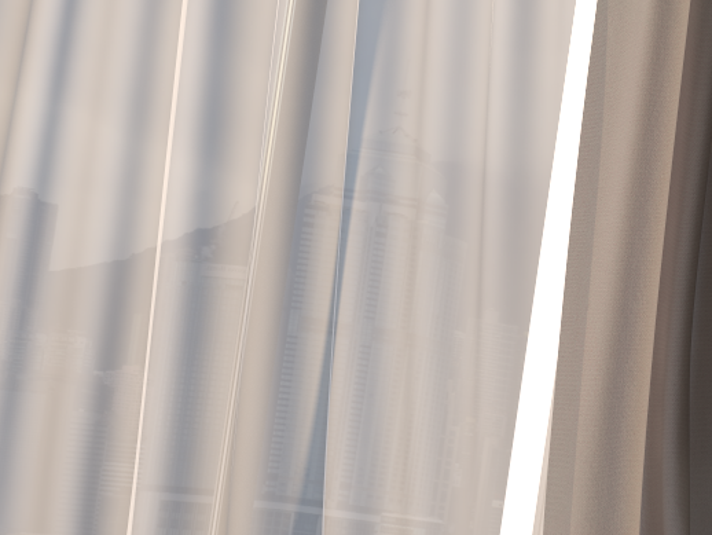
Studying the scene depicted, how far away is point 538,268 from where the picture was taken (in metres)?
2.72

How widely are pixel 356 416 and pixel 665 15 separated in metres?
1.17

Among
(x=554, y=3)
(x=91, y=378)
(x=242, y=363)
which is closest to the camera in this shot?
(x=91, y=378)

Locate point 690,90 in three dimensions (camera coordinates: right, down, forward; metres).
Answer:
(0.79, -0.42, 2.79)

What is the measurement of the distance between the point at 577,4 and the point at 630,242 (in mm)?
566

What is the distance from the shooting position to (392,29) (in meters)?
2.52

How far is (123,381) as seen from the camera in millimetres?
2300

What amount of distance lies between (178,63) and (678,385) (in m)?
1.33

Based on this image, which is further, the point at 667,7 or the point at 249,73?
the point at 667,7

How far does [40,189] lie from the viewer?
7.44ft

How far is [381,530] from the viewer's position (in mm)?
2601

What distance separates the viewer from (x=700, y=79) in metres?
2.77

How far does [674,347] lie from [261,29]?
1.19 meters

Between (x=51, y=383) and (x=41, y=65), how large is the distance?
576 mm

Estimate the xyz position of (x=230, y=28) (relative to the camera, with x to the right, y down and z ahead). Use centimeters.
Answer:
(-24, -46, 235)

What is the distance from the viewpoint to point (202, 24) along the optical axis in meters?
2.40

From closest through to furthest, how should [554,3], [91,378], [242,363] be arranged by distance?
[91,378] < [242,363] < [554,3]

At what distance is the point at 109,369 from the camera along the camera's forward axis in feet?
7.58

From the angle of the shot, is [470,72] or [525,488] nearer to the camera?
[470,72]

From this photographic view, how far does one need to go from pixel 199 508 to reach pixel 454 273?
2.35ft

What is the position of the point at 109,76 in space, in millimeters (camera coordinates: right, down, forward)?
(-447, -352, 2284)

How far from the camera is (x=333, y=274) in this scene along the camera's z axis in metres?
2.47

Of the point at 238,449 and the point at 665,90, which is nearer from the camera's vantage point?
the point at 238,449
